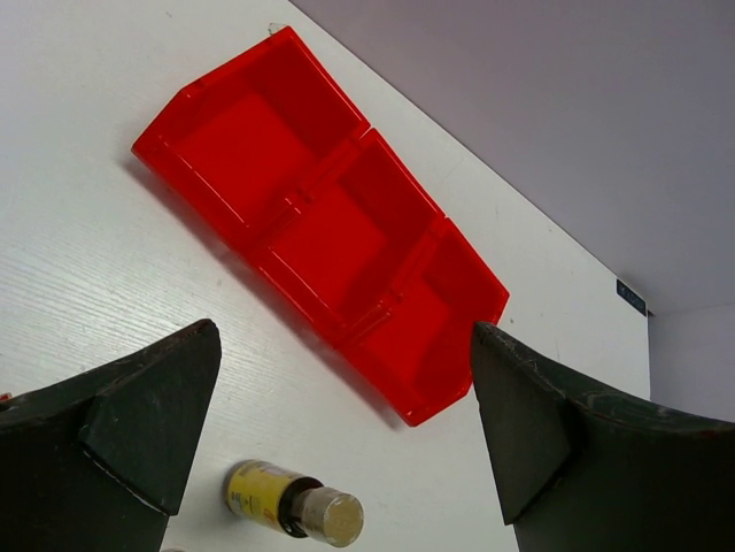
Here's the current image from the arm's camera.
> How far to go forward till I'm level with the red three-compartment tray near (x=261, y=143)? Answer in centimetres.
Approx. 31.6cm.
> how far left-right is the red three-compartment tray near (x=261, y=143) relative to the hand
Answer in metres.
Looks like 0.096m to the left.
